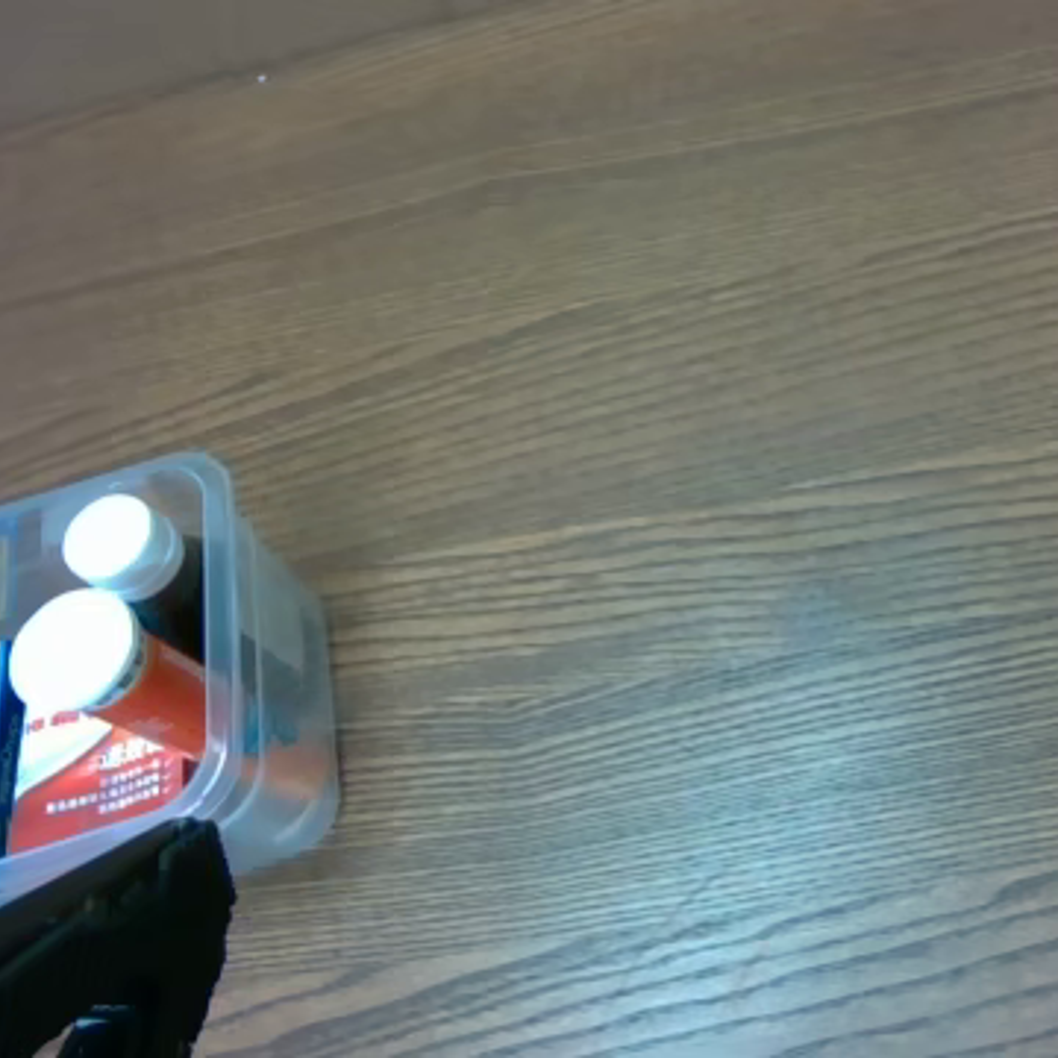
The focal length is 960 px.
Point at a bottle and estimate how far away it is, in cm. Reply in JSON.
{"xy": [92, 665], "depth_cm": 25.8}
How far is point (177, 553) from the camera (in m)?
0.317
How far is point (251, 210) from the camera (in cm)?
54.8
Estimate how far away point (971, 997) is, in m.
0.309
